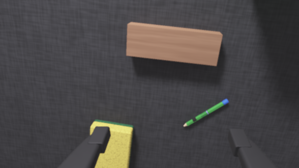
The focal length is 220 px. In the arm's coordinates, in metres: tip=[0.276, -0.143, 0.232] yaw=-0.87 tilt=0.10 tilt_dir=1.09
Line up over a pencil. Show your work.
Pencil: pixel (206, 112)
Where the gripper would land: (174, 57)
Gap right in the picture ≈ 0.058 m
Gap up in the picture ≈ -0.101 m
Picture right, in the arm's axes = (cos(yaw), sin(yaw)) = (cos(-0.87), sin(-0.87)) = (0.645, -0.764)
Picture up, in the arm's axes = (-sin(yaw), cos(yaw)) = (0.764, 0.645)
Move = gap right * picture right + gap up * picture up = 0.058 * (0.645, -0.764) + (-0.101) * (0.764, 0.645) = (-0.040, -0.109) m
Target = tip + move = (0.276, -0.143) + (-0.040, -0.109) = (0.236, -0.252) m
Length of the move = sqrt((-0.040)^2 + (-0.109)^2) = 0.116 m
Lined up to begin with (within 0.02 m)? 0.116 >= 0.02, so no
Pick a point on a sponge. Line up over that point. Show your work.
Sponge: pixel (115, 151)
Where the gripper would land: (174, 57)
Gap right in the picture ≈ -0.103 m
Gap up in the picture ≈ -0.178 m
Picture right, in the arm's axes = (cos(yaw), sin(yaw)) = (cos(-0.87), sin(-0.87)) = (0.645, -0.764)
Picture up, in the arm's axes = (-sin(yaw), cos(yaw)) = (0.764, 0.645)
Move = gap right * picture right + gap up * picture up = -0.103 * (0.645, -0.764) + (-0.178) * (0.764, 0.645) = (-0.202, -0.036) m
Target = tip + move = (0.276, -0.143) + (-0.202, -0.036) = (0.074, -0.179) m
Length of the move = sqrt((-0.202)^2 + (-0.036)^2) = 0.205 m
Lined up to begin with (within 0.02 m)? 0.205 >= 0.02, so no
